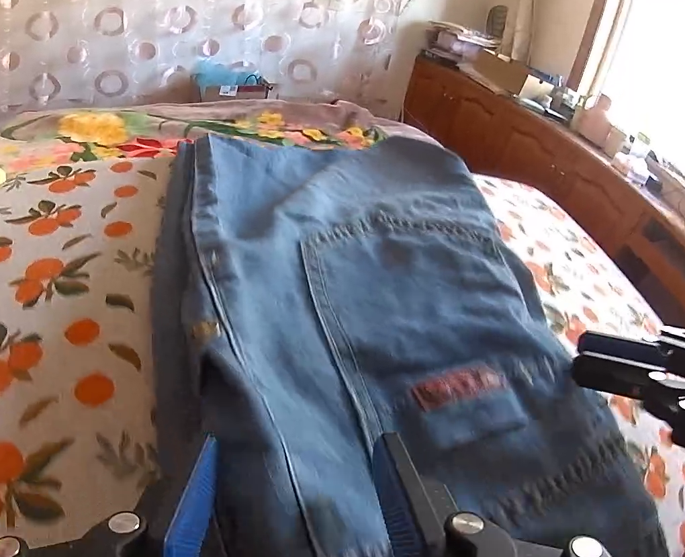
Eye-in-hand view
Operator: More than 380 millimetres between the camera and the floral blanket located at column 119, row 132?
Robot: Yes.
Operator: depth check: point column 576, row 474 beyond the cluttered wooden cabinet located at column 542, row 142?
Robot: No.
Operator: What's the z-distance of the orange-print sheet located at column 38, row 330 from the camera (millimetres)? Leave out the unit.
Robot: 181
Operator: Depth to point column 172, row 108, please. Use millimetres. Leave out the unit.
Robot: 1134
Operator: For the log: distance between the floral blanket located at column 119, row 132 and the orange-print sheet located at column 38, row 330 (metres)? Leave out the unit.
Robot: 0.951
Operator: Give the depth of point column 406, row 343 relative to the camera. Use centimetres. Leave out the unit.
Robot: 20.0
